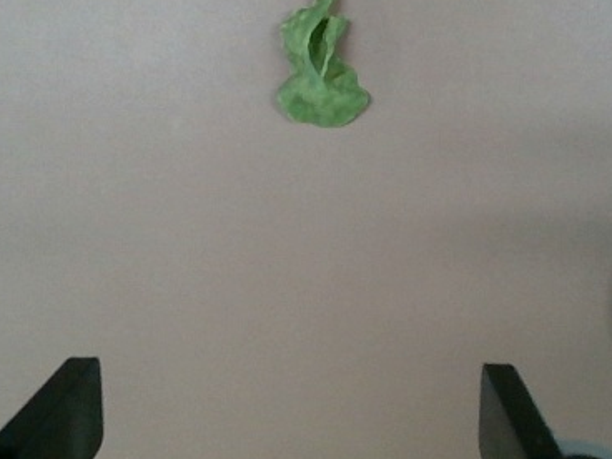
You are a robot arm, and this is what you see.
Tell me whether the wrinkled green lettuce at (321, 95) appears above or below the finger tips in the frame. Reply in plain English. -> The wrinkled green lettuce at (321, 95) appears above the finger tips in the frame.
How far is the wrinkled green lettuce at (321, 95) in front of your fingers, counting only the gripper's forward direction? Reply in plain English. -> The approach depth from the fingertips to the wrinkled green lettuce at (321, 95) is about 0.384 m.
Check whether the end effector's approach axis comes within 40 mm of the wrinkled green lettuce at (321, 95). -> No.
